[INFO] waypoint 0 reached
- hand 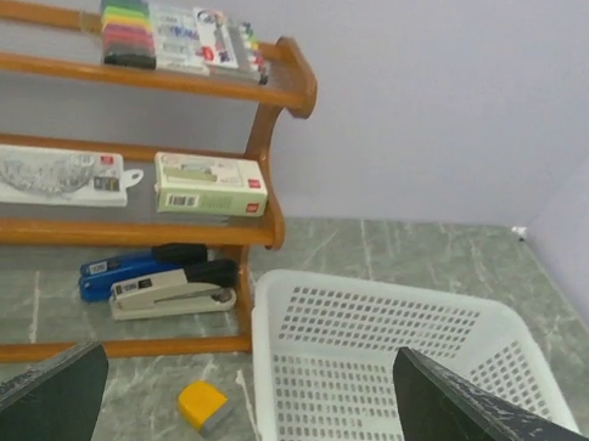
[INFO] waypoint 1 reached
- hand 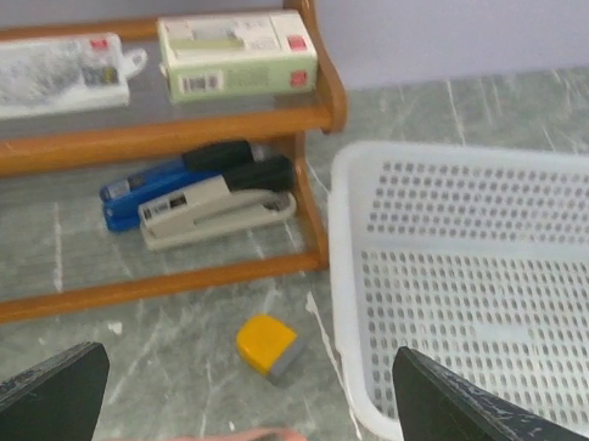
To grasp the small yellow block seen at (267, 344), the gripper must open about 5.4 cm.
